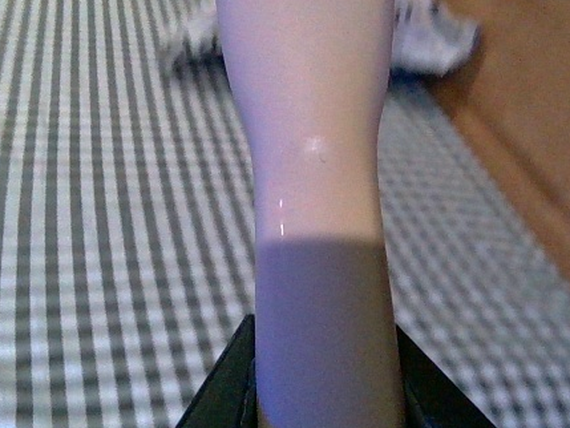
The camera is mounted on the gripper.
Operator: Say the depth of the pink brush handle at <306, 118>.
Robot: About 3.7 inches
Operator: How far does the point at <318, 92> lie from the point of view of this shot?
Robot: About 3.8 inches
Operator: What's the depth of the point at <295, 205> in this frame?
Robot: About 3.5 inches
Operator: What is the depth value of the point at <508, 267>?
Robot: About 22.3 inches
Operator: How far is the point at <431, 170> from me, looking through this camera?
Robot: About 26.4 inches
